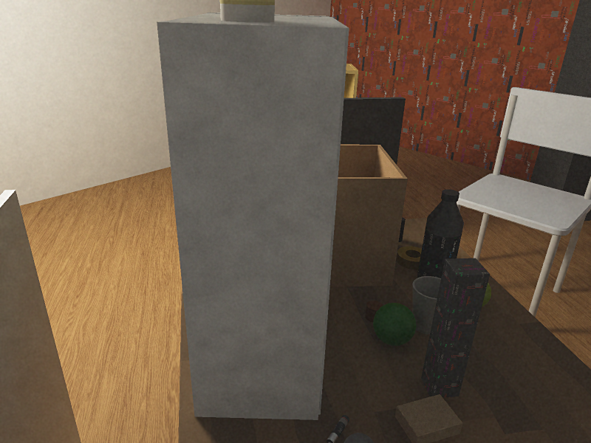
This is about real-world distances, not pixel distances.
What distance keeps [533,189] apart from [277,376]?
1772 mm

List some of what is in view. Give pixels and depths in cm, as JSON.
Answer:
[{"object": "battery", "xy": [338, 429], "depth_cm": 57.5}, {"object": "bottle", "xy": [441, 235], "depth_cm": 83.4}, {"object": "box", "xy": [453, 325], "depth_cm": 58.2}]

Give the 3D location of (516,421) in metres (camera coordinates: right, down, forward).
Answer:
(0.292, 0.264, 0.606)

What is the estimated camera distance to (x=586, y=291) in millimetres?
2097

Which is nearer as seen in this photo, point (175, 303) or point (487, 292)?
point (487, 292)

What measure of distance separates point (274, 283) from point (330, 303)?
1.128 ft

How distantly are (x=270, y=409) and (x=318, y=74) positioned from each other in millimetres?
418

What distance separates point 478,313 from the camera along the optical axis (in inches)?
22.71

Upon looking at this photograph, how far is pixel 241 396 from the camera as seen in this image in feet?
1.906

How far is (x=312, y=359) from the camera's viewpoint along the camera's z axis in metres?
0.553

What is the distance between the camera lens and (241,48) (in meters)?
0.398

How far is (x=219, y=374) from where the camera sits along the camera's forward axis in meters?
0.565

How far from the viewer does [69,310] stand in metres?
1.864

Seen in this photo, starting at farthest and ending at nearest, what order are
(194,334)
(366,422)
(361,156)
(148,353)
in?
(148,353) > (361,156) > (366,422) > (194,334)

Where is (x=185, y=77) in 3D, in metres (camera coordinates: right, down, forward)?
(-0.099, -0.128, 0.409)

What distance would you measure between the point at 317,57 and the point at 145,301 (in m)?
1.730

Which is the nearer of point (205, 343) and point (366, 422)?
point (205, 343)

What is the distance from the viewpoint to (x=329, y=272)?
1.669 ft
